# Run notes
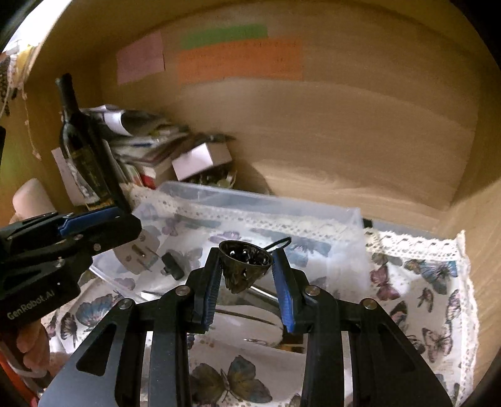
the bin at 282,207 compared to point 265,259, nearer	point 265,259
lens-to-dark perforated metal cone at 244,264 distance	0.104 m
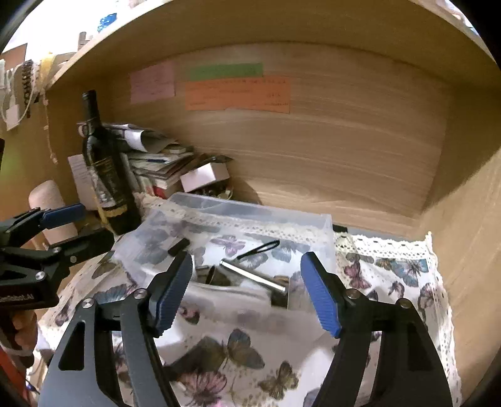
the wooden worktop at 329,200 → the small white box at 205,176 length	0.245 m
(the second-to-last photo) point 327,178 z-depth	0.296 m
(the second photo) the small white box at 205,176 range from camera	0.342 m
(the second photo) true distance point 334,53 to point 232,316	0.413 m
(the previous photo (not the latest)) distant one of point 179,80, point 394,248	point 179,80
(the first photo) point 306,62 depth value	0.198 m
